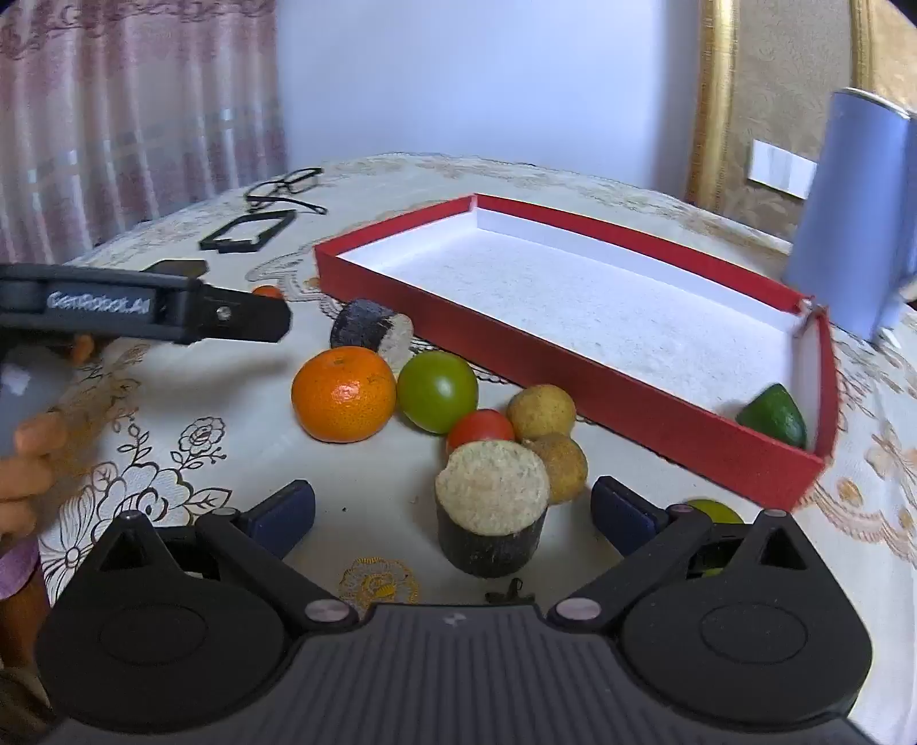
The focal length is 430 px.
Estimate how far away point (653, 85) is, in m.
0.706
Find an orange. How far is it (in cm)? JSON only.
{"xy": [342, 394], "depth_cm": 16.4}
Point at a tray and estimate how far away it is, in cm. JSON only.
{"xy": [657, 334], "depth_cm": 24.6}
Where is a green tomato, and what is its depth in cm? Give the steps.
Position in the image: (437, 386)
Edges: (406, 415), (467, 363)
Size in the image = √((467 − 406)² + (415 − 363)²) = 80 px
Real size ≈ 3.3 cm
Depth = focal length × real size / size in the image = 430 × 3.3 / 80 = 17.7 cm
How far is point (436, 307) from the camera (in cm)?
21.4
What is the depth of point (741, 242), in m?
0.430
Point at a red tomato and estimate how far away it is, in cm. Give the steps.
Position in the image: (485, 423)
Edges: (448, 434), (510, 422)
Size in the image = √((510 − 448)² + (434 − 422)²) = 63 px
Real size ≈ 2.4 cm
Depth = focal length × real size / size in the image = 430 × 2.4 / 63 = 16.4 cm
